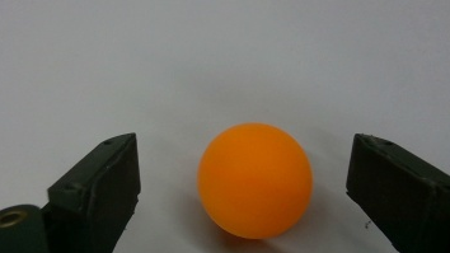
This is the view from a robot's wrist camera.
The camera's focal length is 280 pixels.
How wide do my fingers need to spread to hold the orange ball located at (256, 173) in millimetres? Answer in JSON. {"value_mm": 38}
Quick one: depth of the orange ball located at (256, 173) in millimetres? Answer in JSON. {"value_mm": 85}
